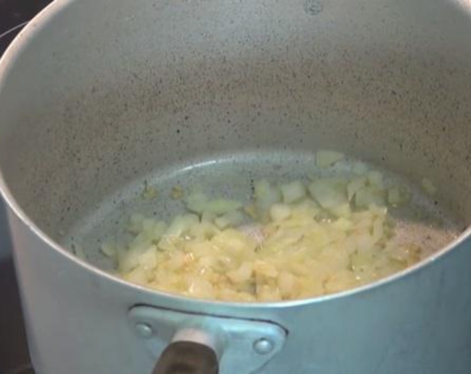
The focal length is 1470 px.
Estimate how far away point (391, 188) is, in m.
0.682
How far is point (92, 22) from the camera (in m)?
0.634
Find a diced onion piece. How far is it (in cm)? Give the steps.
Position in the image: (328, 192)
Endpoints: (308, 187), (346, 197)
Apparent size = sqrt((346 - 308)**2 + (197 - 187)**2) = 39 px
Real size ~ 1.8 cm
Distance from the camera = focal length * real size / apparent size = 1470 * 1.8 / 39 = 67.8 cm
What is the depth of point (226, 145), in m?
0.697
